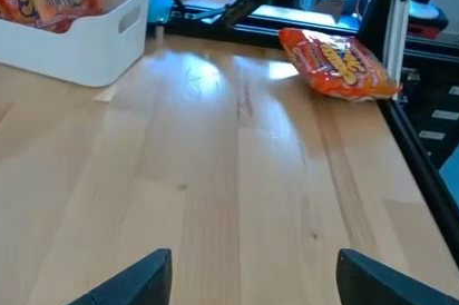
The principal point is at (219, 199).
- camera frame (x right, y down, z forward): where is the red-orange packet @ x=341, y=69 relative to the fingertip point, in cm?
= (13.7, -17.6, 32.3)
